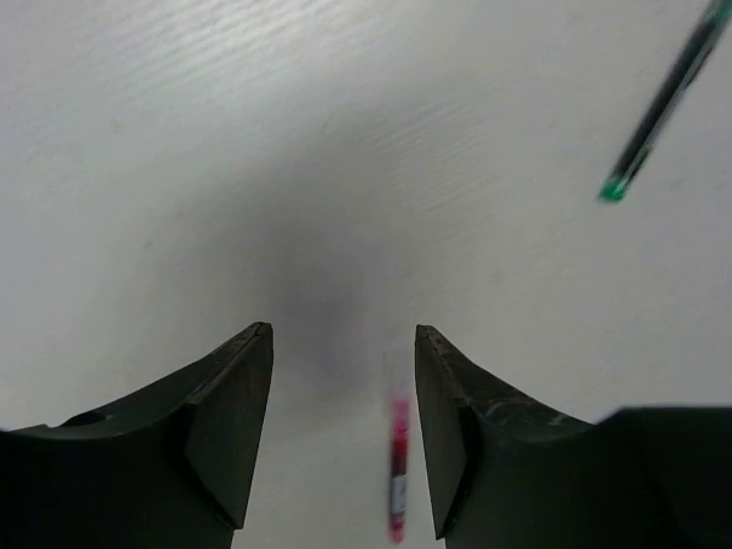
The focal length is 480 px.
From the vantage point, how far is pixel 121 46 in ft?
0.600

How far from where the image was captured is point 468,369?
0.102 metres

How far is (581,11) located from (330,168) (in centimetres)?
12.7

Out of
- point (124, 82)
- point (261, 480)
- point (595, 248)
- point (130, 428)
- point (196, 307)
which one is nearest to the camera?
point (130, 428)

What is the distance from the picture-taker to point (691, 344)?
284 millimetres

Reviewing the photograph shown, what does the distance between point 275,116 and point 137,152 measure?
0.060m

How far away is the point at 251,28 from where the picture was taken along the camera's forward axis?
7.38 inches

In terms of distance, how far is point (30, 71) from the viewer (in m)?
0.181

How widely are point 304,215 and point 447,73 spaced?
88 millimetres

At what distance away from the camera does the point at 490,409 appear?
0.080 meters

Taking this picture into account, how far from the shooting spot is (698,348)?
28.6 centimetres

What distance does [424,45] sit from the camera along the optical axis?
0.200 meters

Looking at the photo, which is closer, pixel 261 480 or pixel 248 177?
pixel 248 177

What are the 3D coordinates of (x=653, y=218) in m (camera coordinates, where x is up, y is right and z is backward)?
(0.029, 0.150, -0.248)

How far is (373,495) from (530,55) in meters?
0.256

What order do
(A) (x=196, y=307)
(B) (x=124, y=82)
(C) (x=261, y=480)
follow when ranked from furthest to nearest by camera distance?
(C) (x=261, y=480) > (A) (x=196, y=307) > (B) (x=124, y=82)

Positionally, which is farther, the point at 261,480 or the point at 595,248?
the point at 261,480

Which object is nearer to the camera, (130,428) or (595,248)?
(130,428)

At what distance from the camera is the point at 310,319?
239mm

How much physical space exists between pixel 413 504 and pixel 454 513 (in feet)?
0.786

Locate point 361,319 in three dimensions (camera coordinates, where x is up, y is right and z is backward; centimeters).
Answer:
(-2.3, -0.3, -24.4)

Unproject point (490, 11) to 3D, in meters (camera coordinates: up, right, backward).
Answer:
(0.110, 0.052, -0.199)

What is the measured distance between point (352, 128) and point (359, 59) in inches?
1.09
